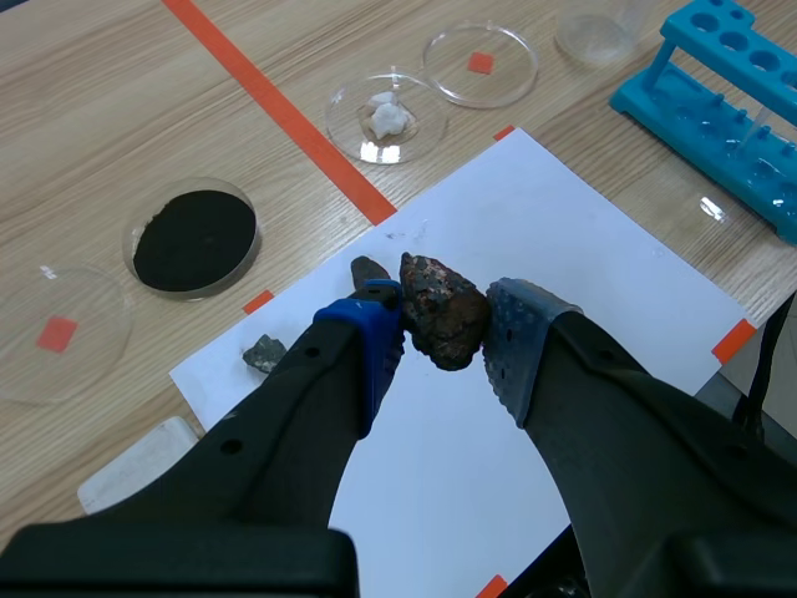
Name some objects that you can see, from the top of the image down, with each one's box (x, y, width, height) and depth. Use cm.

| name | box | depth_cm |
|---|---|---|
| blue test tube rack | [610, 0, 187, 244] | 35.1 |
| clear plastic cup | [557, 0, 98, 65] | 38.1 |
| petri dish | [422, 22, 116, 86] | 39.3 |
| petri dish | [325, 67, 122, 97] | 37.3 |
| white cotton piece | [367, 91, 30, 17] | 36.2 |
| white cotton piece | [369, 103, 41, 37] | 35.2 |
| white paper sheet | [172, 131, 573, 467] | 26.0 |
| black powder | [133, 191, 124, 101] | 32.2 |
| petri dish | [0, 267, 132, 138] | 29.9 |
| gray rock | [243, 335, 43, 41] | 27.5 |
| white eraser block | [77, 416, 121, 99] | 25.6 |

